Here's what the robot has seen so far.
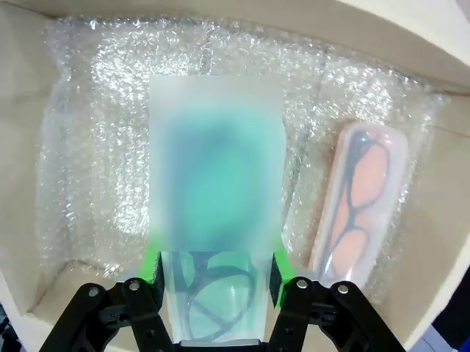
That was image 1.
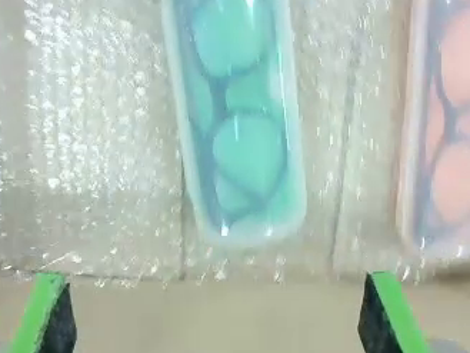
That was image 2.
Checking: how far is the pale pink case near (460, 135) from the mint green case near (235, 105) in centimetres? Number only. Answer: 12.3
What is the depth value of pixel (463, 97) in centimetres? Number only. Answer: 25.5
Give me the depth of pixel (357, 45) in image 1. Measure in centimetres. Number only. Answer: 15.7
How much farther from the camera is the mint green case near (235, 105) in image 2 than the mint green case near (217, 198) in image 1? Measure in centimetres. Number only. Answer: 13.0
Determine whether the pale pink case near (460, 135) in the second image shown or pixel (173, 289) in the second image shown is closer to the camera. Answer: pale pink case near (460, 135) in the second image shown
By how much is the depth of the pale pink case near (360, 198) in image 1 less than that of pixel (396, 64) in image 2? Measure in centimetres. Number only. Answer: 5.9
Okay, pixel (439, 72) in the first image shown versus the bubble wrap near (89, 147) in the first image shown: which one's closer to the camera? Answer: pixel (439, 72) in the first image shown
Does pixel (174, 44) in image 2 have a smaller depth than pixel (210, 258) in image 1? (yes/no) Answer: no
